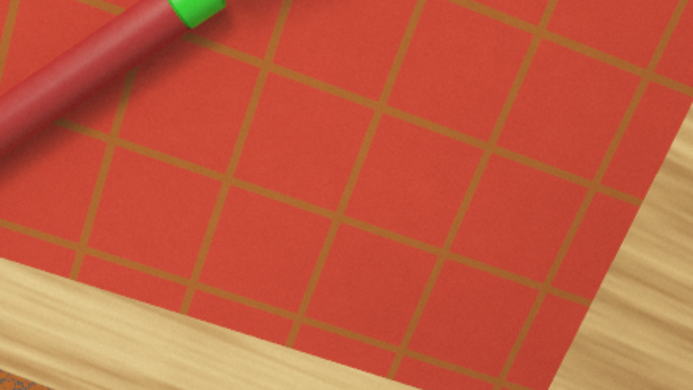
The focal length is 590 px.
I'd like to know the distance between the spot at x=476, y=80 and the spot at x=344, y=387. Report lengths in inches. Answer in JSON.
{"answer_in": 5}
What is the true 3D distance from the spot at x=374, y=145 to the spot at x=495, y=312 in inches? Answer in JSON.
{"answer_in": 3}
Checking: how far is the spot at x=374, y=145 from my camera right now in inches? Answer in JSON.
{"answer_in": 8}
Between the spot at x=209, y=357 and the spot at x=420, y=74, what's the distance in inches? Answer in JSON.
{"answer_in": 5}
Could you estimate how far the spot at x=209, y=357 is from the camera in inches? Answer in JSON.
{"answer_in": 9}
